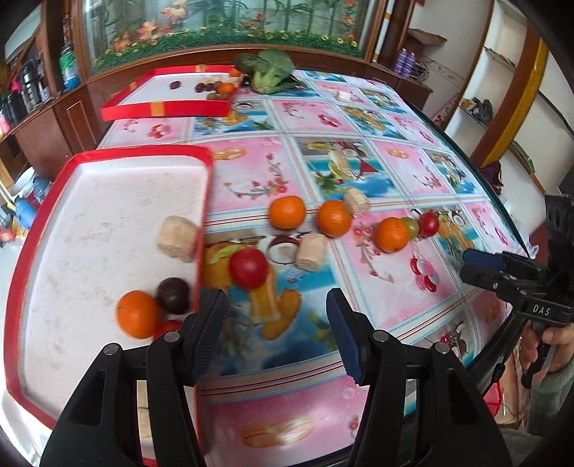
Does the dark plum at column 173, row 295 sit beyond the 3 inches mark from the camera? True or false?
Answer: True
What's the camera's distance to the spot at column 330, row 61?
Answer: 41 inches
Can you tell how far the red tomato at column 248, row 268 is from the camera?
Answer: 6 inches
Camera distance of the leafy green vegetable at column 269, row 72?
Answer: 14 inches
